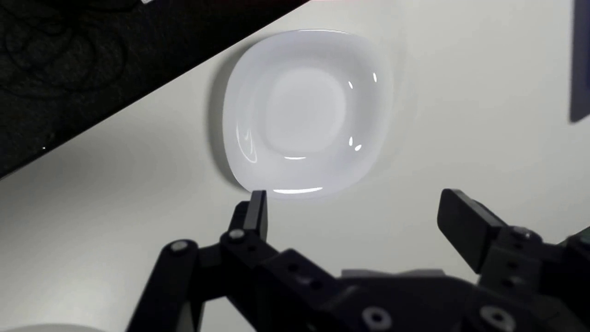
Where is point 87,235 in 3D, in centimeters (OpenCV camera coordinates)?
(-25.7, 8.9, 40.2)

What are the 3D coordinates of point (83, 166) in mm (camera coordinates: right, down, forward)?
(-236, 1, 360)

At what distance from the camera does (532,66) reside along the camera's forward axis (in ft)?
1.540

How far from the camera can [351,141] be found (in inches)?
16.87

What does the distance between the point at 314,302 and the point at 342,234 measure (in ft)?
1.518

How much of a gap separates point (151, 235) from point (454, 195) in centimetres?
39.2

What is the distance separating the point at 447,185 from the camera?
0.539 meters

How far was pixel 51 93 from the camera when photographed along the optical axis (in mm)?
933

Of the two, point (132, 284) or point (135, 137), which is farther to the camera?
point (132, 284)

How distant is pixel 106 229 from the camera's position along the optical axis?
40.5cm

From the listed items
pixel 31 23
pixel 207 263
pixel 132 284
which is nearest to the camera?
pixel 207 263

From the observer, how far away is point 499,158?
54.3 centimetres

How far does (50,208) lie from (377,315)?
42.6cm

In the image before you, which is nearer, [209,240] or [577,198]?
[209,240]

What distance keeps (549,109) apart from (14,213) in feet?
2.545

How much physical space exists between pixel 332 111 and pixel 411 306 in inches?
13.87

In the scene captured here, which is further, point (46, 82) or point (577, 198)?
point (46, 82)

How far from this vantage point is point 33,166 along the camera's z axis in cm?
34.6

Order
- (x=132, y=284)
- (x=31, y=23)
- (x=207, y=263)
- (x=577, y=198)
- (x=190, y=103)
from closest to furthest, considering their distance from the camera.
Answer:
(x=207, y=263) → (x=190, y=103) → (x=132, y=284) → (x=577, y=198) → (x=31, y=23)

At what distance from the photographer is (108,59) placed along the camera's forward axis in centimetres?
93.0

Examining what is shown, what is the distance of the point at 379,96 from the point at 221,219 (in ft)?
0.885

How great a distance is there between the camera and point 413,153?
485mm

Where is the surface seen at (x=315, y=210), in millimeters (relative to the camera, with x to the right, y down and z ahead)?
(39, 69, 486)
